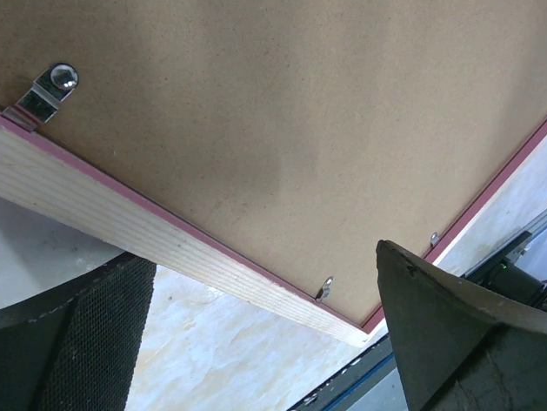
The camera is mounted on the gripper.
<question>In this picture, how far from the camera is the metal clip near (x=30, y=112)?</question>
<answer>9.5 centimeters</answer>
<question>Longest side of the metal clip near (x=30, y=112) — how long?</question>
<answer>2.0 centimeters</answer>
